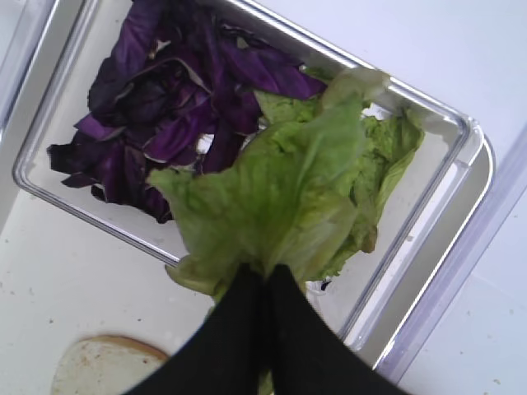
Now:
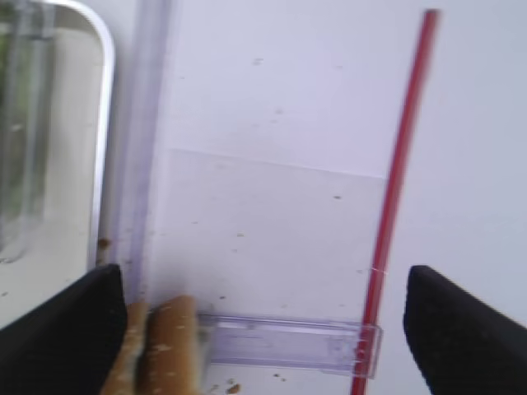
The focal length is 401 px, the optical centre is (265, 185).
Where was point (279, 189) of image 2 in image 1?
out of view
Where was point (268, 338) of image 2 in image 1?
out of view
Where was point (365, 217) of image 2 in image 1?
out of view
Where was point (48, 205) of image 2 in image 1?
[334, 279]
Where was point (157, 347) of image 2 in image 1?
out of view
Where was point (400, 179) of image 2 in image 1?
out of view
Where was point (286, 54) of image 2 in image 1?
out of view
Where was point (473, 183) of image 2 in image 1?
out of view
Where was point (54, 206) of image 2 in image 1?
[339, 283]
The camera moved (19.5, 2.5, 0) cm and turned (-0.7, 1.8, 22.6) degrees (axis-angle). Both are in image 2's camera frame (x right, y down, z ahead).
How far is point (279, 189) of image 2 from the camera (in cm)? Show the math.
Same point in image 1: out of view, so can't triangulate
Depth by eye ~ 26.6 cm
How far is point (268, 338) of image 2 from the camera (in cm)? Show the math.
Same point in image 1: out of view, so can't triangulate
Depth by eye ~ 28.2 cm
